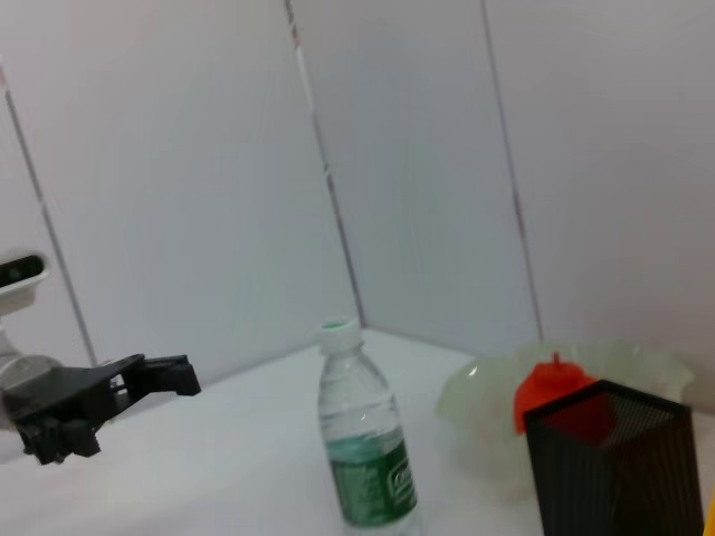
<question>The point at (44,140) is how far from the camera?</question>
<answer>Approximately 87 centimeters.</answer>
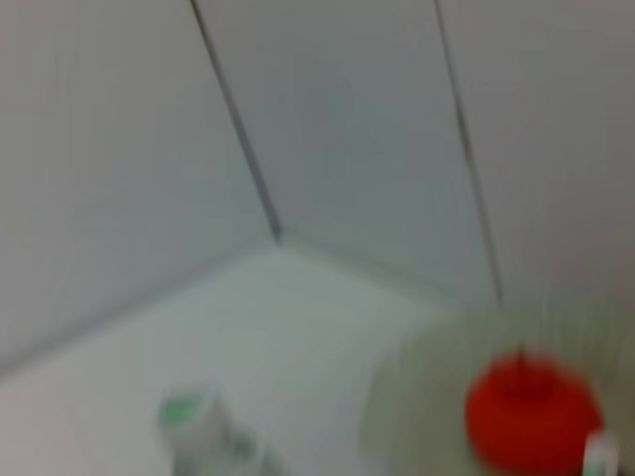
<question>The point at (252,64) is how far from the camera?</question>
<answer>Approximately 78 centimeters.</answer>
